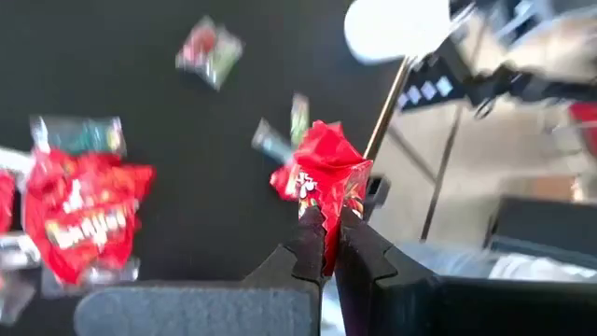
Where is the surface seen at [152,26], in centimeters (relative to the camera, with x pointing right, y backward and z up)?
(-17.0, -34.3, 16.5)

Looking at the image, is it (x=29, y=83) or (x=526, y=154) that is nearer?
(x=29, y=83)

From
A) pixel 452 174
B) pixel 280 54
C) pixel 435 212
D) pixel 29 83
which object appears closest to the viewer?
pixel 29 83

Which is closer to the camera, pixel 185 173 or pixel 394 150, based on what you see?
pixel 185 173

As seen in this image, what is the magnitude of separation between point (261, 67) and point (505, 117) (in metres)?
3.59

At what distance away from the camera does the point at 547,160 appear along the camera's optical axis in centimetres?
397.4

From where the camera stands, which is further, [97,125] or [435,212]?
[435,212]

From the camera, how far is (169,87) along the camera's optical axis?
1.151ft

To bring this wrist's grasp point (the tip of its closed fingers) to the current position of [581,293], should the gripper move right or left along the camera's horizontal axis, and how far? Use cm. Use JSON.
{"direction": "right", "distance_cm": 2.3}

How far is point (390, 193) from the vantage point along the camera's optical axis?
1.96 m

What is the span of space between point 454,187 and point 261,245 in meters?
2.47

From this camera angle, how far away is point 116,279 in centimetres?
30.1

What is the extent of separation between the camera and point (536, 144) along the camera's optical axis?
3757mm

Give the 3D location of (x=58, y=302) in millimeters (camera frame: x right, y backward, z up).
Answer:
(-225, -277, -123)

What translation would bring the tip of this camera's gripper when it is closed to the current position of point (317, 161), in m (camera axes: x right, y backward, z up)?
(-0.004, -0.002, 0.022)

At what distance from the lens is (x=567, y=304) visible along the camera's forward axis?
0.114 ft

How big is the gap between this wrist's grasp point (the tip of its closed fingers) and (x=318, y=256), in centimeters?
4.1

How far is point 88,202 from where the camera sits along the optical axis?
27.9 centimetres

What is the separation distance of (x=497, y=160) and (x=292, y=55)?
3273 mm

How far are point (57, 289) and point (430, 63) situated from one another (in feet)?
2.66

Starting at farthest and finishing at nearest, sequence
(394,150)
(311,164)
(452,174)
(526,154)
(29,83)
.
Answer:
1. (526,154)
2. (452,174)
3. (394,150)
4. (29,83)
5. (311,164)

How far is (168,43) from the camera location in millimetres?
352

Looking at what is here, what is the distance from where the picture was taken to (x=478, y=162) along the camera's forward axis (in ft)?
9.11

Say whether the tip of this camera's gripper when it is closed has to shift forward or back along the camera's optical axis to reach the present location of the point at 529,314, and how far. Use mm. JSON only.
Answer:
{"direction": "back", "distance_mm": 74}

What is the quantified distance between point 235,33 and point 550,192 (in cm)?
399.5

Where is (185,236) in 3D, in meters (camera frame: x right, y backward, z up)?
(-0.135, -0.353, -0.078)

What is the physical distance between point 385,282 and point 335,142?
6.9 centimetres
